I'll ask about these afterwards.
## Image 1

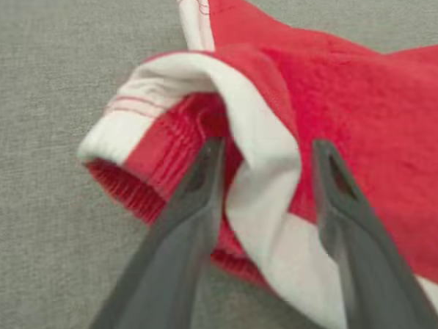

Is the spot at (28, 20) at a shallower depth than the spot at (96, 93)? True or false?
false

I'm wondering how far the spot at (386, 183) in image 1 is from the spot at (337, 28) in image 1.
15.8cm

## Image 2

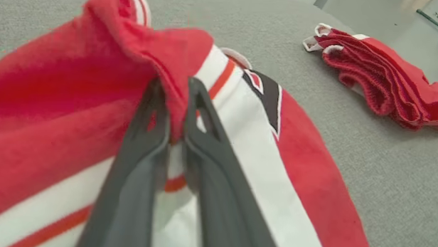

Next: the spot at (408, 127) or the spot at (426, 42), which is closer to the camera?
the spot at (408, 127)

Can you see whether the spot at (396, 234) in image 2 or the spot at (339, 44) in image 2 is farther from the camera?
the spot at (339, 44) in image 2

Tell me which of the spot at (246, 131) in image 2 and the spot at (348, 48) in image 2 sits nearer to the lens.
the spot at (246, 131) in image 2

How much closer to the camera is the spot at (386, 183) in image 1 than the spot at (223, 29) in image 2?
26.1cm

